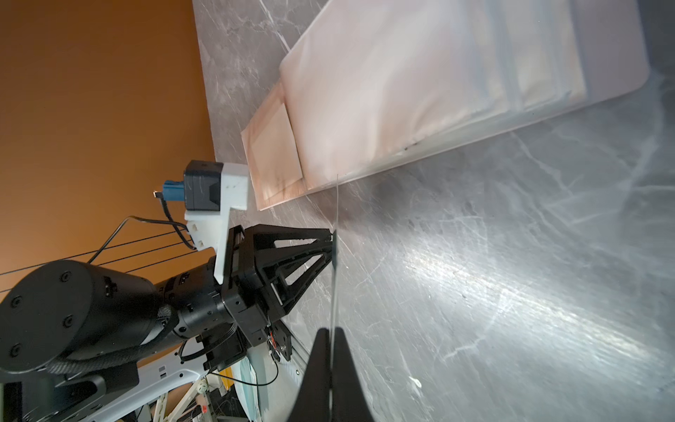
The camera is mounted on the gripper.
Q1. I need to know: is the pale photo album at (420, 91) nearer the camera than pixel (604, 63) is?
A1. no

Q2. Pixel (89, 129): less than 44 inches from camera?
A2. yes

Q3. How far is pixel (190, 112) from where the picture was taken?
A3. approximately 24.9 inches

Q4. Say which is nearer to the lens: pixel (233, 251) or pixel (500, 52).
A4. pixel (500, 52)

